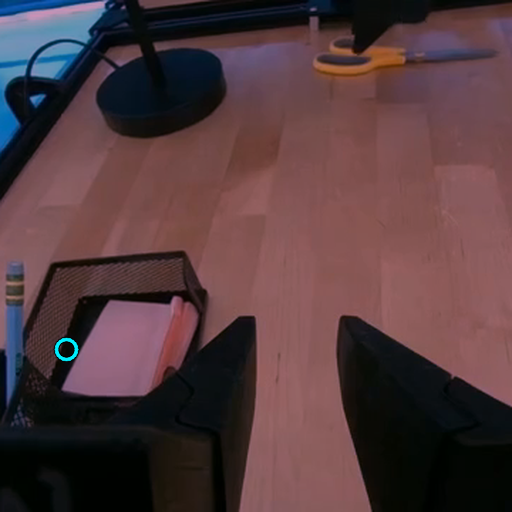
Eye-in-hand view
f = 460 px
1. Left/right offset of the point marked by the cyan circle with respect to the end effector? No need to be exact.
145 mm left.
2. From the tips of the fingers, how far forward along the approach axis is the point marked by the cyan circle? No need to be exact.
199 mm.
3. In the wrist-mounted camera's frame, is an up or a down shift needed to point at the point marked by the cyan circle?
Down.
